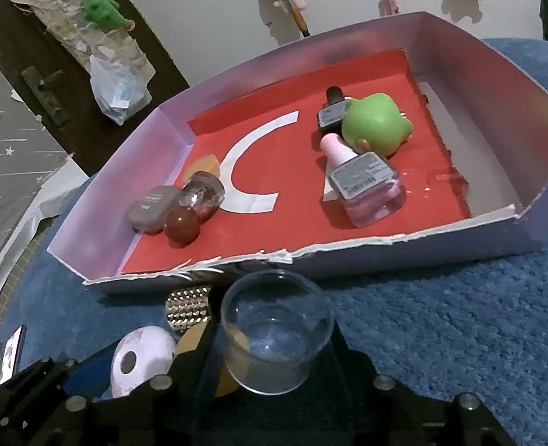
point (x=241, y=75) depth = 283 mm
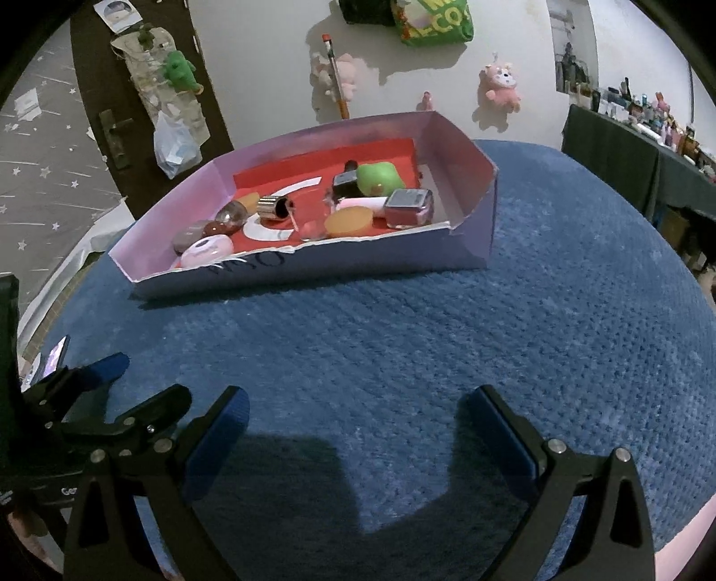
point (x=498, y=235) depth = 183 mm
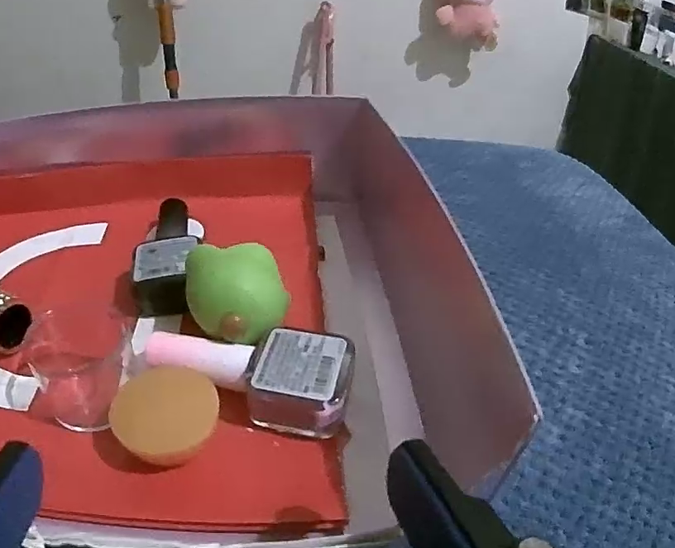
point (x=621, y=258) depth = 301 mm
